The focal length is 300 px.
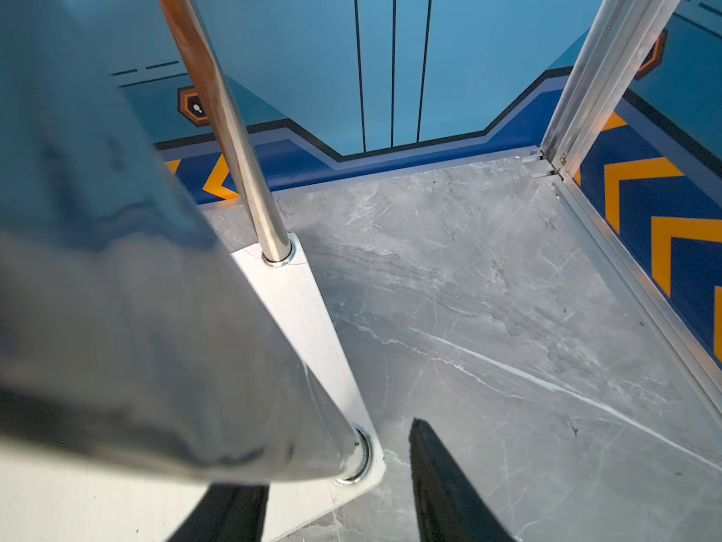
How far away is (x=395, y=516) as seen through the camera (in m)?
0.222

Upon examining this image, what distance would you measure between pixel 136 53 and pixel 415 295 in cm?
36.0

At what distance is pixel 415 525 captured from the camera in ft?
0.721

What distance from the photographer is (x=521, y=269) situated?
321mm

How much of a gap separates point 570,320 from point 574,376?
1.90 inches

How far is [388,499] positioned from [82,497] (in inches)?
7.66

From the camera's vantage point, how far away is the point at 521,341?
28.3 centimetres

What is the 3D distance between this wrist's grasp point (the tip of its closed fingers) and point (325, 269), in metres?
0.247

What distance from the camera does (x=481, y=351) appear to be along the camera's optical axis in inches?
11.03

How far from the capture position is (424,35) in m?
0.316

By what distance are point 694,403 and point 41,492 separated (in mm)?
452

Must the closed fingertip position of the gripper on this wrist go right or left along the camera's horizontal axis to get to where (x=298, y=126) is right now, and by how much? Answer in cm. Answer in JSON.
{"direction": "left", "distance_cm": 7.1}

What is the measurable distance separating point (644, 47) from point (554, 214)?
0.168 meters

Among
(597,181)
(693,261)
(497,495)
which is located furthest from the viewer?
(597,181)

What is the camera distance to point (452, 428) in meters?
0.250

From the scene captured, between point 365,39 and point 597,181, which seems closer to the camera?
point 365,39

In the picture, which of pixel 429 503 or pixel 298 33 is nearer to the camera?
pixel 429 503

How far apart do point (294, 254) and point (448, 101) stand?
0.922 ft

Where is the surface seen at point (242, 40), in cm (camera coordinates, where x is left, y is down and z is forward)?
(11.9, -21.6, 29.0)

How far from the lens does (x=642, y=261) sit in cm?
36.7

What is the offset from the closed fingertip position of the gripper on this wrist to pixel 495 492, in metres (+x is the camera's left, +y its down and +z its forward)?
(-0.102, 0.099, 0.133)

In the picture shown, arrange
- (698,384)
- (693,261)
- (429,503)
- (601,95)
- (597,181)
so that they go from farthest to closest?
(597,181) > (601,95) > (693,261) > (698,384) > (429,503)

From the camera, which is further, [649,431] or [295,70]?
[295,70]

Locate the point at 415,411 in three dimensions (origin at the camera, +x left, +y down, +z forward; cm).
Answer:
(-4.3, 10.8, 25.7)

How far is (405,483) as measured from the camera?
23.2 cm

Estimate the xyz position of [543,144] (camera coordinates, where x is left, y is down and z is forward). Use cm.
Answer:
(-25.6, -16.9, 44.5)

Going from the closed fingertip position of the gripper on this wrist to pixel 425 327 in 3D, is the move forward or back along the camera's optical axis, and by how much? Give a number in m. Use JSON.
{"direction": "forward", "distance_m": 0.199}
